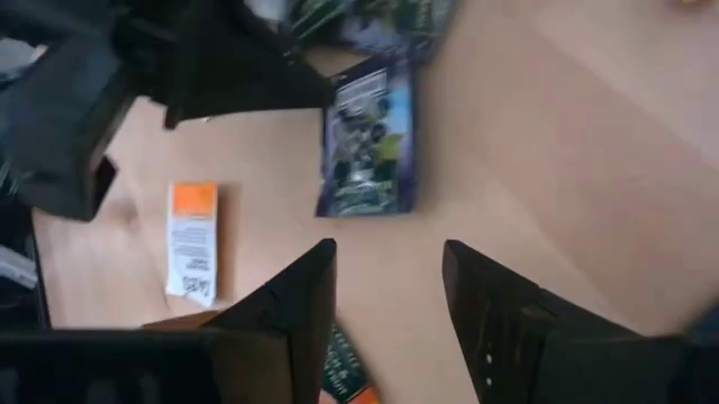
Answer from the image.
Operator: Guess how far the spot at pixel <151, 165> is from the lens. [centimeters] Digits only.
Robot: 30.1
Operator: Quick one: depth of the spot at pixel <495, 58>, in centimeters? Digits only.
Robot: 14.3
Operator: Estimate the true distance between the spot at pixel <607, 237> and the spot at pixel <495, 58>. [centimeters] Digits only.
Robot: 7.7
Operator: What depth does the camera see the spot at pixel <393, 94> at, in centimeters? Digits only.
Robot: 16.5
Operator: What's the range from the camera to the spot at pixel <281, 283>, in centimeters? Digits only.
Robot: 7.6
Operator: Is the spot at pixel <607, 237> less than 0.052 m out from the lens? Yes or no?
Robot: no
